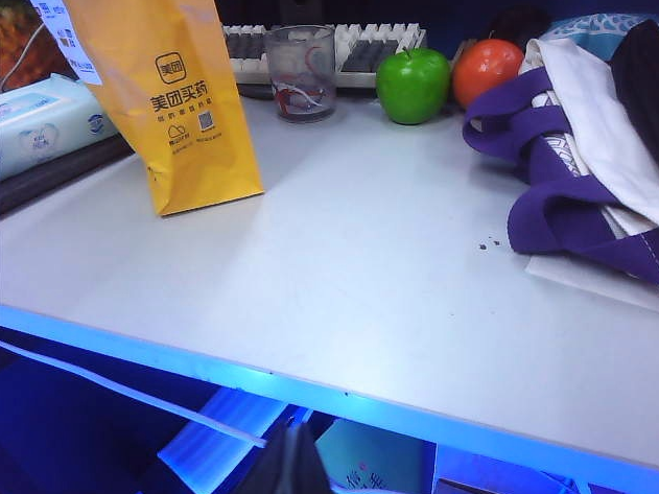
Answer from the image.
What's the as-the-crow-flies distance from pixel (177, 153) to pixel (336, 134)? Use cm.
20.2 cm

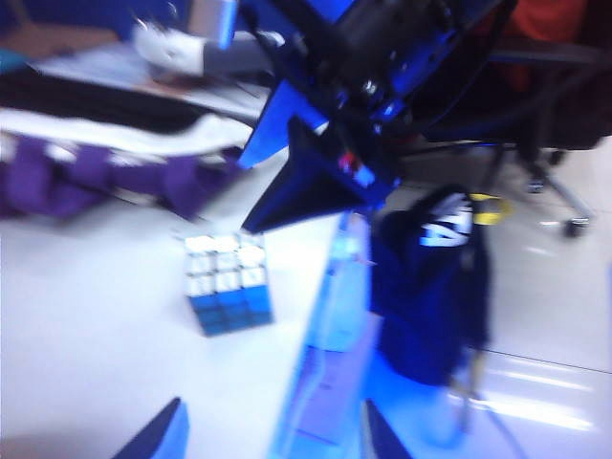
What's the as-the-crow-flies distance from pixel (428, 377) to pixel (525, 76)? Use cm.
73.8 cm

